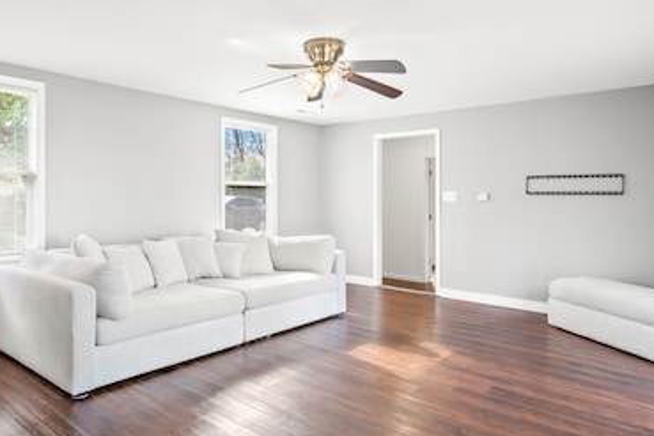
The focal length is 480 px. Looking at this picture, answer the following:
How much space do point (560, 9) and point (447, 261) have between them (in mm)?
3817

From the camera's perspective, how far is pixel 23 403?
2.68 meters

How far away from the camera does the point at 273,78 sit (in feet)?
14.5

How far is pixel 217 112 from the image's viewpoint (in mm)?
5613

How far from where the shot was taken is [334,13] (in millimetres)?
2924

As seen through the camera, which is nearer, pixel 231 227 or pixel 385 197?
pixel 231 227

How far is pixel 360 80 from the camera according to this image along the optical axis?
3.55 metres

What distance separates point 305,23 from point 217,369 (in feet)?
8.27

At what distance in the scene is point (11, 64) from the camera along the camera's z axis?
3.56m

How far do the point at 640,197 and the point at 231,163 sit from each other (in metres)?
4.33

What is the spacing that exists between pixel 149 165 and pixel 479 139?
396cm

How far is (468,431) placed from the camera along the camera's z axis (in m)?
2.83

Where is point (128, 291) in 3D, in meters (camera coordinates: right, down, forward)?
(-1.36, 0.50, 3.08)

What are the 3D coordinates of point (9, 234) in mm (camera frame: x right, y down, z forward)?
(-2733, 148, 3685)

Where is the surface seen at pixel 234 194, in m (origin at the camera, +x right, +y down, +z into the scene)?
(-1.23, -0.32, 6.03)

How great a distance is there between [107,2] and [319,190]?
16.9 feet

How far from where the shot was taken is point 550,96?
5.74 m

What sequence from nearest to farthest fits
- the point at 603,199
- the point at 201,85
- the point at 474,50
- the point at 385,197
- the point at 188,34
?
the point at 188,34
the point at 474,50
the point at 201,85
the point at 603,199
the point at 385,197

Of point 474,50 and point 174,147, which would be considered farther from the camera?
point 174,147

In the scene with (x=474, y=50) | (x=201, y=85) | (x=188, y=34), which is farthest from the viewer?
(x=201, y=85)

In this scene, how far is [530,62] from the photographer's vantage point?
170 inches

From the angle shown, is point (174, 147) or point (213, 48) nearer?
point (213, 48)

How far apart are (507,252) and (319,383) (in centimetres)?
353
